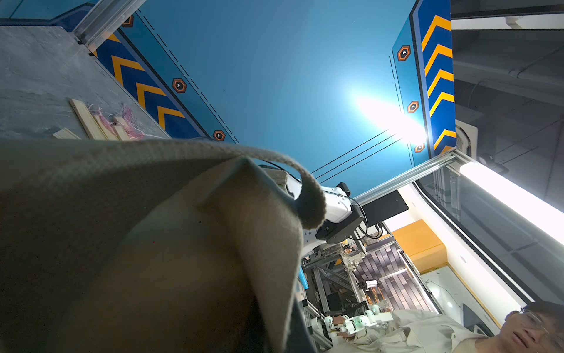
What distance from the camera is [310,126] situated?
75.2 cm

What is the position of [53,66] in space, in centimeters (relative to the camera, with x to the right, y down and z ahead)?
(-49.2, -22.1, 43.1)

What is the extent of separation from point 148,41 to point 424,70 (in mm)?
881

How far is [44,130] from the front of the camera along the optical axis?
0.358 m

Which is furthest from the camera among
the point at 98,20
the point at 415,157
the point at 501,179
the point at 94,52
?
the point at 415,157

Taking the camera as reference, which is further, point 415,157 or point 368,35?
point 415,157

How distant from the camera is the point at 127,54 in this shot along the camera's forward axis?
595mm

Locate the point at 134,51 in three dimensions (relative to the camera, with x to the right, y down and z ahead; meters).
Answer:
(-0.426, -0.343, 0.592)

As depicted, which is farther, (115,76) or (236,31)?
(115,76)

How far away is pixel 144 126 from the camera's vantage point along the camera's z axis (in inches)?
23.31

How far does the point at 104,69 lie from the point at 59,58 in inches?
4.23

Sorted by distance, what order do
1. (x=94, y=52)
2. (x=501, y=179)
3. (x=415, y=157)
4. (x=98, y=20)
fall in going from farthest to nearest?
(x=415, y=157)
(x=501, y=179)
(x=94, y=52)
(x=98, y=20)

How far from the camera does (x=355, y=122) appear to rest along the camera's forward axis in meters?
0.753

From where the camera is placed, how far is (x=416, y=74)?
0.666 meters

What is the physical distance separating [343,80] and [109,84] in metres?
0.697

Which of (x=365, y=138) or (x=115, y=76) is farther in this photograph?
(x=365, y=138)

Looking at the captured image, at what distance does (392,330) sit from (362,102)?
0.920 metres

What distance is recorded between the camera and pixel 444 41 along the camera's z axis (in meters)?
0.614

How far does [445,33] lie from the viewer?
0.604 metres

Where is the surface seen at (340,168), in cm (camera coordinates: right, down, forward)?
(28.3, -2.0, 86.6)

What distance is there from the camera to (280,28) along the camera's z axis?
57.9cm

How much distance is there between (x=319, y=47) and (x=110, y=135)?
0.616 metres

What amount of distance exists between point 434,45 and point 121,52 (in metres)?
0.967
